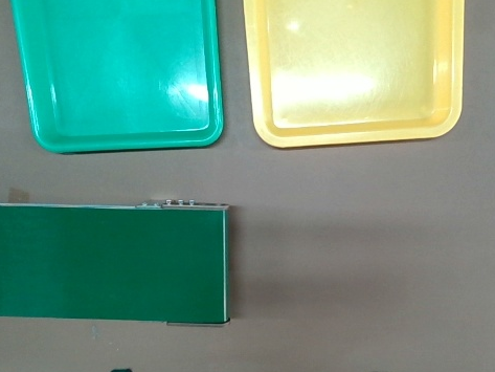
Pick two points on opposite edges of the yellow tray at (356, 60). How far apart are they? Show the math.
Physical size ≈ 26.7 cm
Edges: (249, 64), (462, 64)
Size in pixels = 462 − 249 = 213 px
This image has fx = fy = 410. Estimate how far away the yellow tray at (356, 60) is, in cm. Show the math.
Distance = focal length × physical size ÷ size in pixels = 410 × 26.7 ÷ 213 = 51.4 cm
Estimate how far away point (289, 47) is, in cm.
52.2
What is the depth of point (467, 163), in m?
0.55
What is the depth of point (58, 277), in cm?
51.9
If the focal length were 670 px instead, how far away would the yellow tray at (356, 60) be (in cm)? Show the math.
Distance = focal length × physical size ÷ size in pixels = 670 × 26.7 ÷ 213 = 84.0 cm
